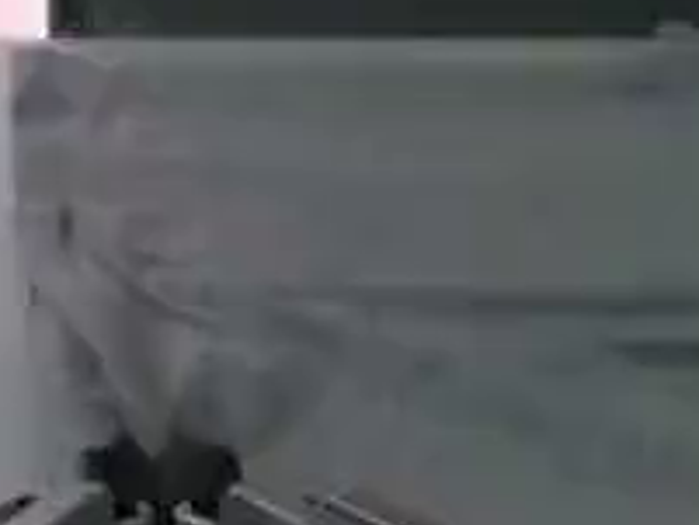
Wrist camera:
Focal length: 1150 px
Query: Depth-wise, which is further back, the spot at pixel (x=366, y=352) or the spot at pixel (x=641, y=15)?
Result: The spot at pixel (x=641, y=15).
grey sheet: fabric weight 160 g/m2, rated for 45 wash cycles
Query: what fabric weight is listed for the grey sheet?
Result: It's listed at 160 g/m2.
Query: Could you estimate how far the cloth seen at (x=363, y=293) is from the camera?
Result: About 32.9 centimetres.
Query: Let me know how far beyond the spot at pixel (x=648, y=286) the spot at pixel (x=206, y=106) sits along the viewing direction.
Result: About 12.3 centimetres.
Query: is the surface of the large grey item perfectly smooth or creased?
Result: It's creased, with the folds most obvious toward the lower left.
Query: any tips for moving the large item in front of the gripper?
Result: Pinch it firmly at an edge or fold and pull slowly so it doesn't bunch up.
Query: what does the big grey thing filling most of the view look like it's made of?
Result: It looks like a soft, thin fabric.
